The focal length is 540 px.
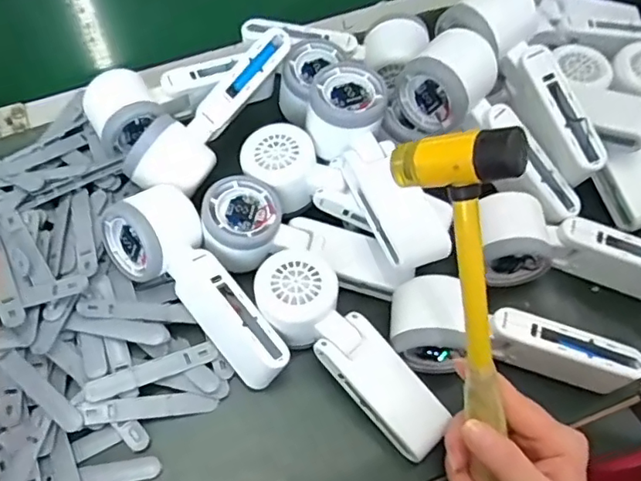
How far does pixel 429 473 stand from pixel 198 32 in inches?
24.53

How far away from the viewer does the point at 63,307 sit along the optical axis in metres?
0.362

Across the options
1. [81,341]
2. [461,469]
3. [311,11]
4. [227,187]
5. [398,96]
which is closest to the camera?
[461,469]

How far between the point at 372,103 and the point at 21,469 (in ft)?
1.162

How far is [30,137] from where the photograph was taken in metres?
0.479

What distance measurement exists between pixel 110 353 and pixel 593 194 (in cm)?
42.1

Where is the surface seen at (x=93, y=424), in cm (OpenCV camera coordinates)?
(-15.3, 12.4, 34.4)

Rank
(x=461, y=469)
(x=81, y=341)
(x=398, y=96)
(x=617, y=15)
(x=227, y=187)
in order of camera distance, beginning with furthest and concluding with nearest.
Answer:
(x=617, y=15)
(x=398, y=96)
(x=227, y=187)
(x=81, y=341)
(x=461, y=469)

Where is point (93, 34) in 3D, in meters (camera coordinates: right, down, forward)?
(-0.305, -0.270, 0.748)

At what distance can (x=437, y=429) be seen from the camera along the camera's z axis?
1.166 ft

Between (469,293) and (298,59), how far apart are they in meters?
0.276

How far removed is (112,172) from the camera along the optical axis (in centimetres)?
44.6

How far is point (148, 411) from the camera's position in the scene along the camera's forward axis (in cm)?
35.7

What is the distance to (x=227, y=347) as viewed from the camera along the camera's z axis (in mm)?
377

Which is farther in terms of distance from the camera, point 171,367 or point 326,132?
point 326,132

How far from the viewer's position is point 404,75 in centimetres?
43.5

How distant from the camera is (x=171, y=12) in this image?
29.19 inches

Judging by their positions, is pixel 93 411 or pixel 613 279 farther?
pixel 613 279

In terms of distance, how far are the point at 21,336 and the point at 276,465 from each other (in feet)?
0.643

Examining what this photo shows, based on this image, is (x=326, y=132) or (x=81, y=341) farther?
(x=326, y=132)

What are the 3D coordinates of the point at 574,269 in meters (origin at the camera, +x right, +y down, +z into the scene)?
(0.198, 0.026, 0.447)

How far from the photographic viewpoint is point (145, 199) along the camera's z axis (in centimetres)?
38.9

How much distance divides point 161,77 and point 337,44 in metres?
0.157
